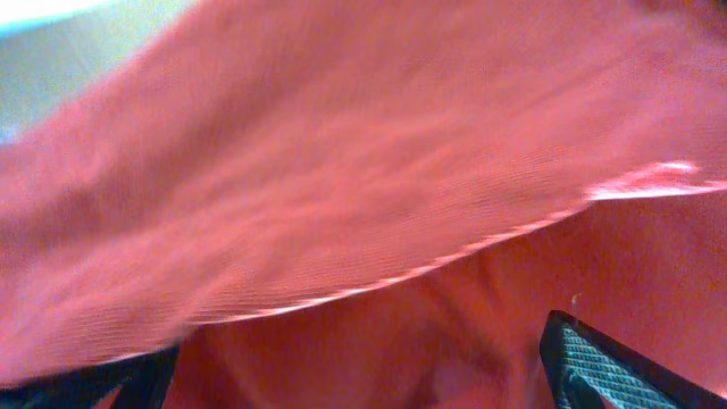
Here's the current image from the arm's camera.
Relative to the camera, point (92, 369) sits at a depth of 2.6 inches.
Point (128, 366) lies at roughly 3.0 inches from the camera.
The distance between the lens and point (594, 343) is 3.0 inches.
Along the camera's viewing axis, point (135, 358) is 3.1 inches out.
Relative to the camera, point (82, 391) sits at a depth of 2.5 inches.
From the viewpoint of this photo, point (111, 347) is 2.8 inches away.
